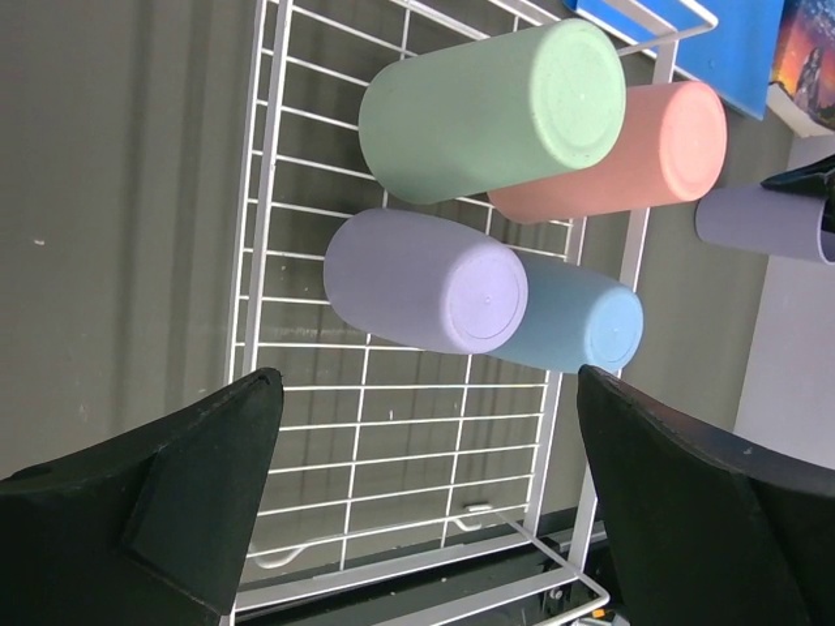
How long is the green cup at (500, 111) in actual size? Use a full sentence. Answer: Along its longest axis, the green cup at (500, 111) measures 14 cm.
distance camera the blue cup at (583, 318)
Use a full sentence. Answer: The estimated depth of the blue cup at (583, 318) from the camera is 28 cm.
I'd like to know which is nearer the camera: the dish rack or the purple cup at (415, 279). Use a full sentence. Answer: For the dish rack versus the purple cup at (415, 279), closer to the camera is the purple cup.
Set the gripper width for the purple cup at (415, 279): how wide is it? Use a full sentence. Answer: To grasp the purple cup at (415, 279), the gripper must open about 6 cm.
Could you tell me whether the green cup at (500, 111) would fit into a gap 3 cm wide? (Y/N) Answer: N
